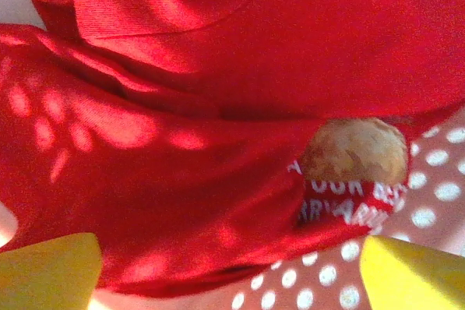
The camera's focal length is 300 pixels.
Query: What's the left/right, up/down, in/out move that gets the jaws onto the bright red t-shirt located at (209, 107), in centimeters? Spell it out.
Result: One centimetre to the left / three centimetres up / four centimetres forward
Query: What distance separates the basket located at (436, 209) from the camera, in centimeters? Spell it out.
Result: Twelve centimetres
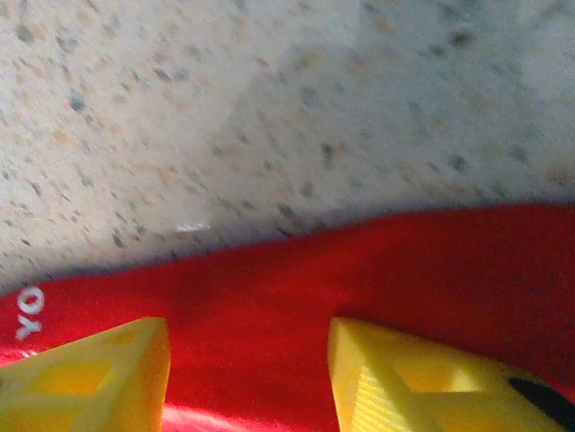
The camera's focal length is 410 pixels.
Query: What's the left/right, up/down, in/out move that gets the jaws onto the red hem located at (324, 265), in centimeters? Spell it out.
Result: Two centimetres to the right / two centimetres up / zero centimetres back
